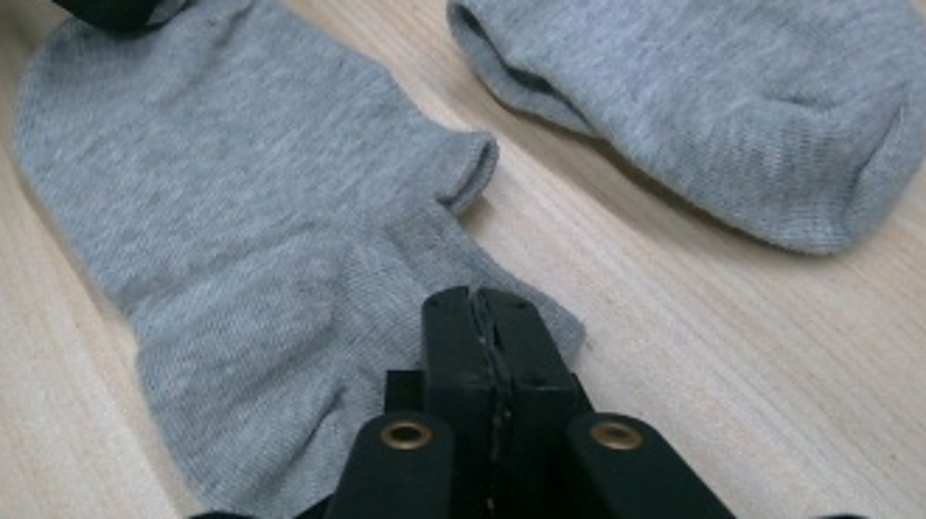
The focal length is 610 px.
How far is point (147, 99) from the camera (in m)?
0.145
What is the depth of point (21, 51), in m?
0.163
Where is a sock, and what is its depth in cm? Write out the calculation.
Pixel: (253, 186)
Edges: (115, 303), (446, 131)
Size in the image = sqrt((446 - 115)**2 + (303 - 131)**2) = 373 px
Physical size ~ 7.8 cm
Distance from the camera = focal length * physical size / size in the image = 610 * 7.8 / 373 = 12.8 cm
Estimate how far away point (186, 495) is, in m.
0.104
